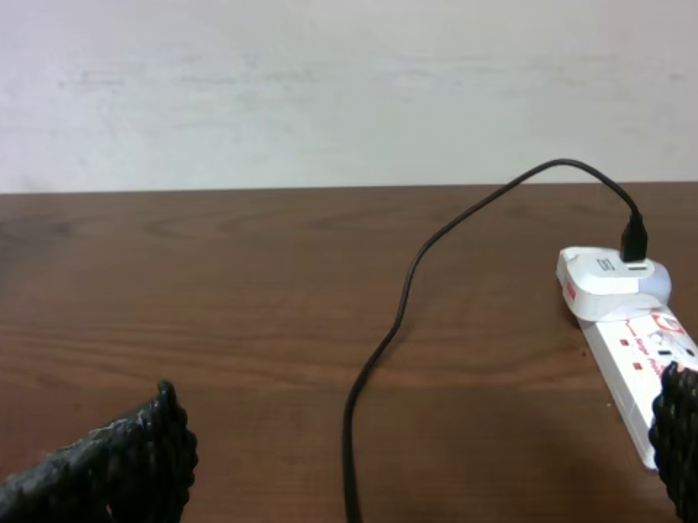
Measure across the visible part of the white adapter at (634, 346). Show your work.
True size ≈ 6.6 cm
Opposite edges: (598, 364), (680, 325)
Size in pixels = √((680 - 598)² + (364 - 325)²) = 91 px
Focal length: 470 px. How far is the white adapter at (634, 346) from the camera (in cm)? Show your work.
Depth = focal length × true size / size in pixels = 470 × 6.6 / 91 = 34.1 cm
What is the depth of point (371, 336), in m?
0.370
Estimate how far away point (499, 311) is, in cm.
39.0
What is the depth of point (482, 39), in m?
0.527
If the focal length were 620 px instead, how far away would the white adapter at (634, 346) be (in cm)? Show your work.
Depth = focal length × true size / size in pixels = 620 × 6.6 / 91 = 45.0 cm
